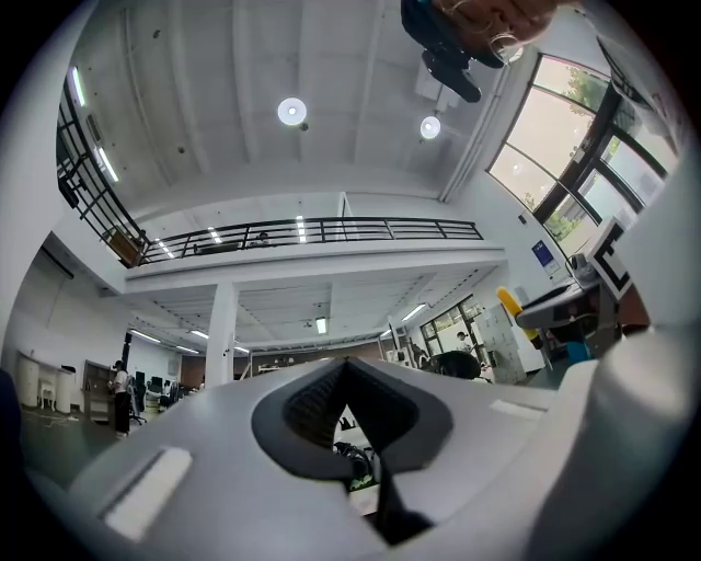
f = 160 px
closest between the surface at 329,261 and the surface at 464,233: surface at 329,261
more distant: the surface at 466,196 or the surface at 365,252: surface at 466,196
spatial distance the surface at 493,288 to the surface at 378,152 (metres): 4.84
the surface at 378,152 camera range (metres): 4.10
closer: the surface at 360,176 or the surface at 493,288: surface at 493,288
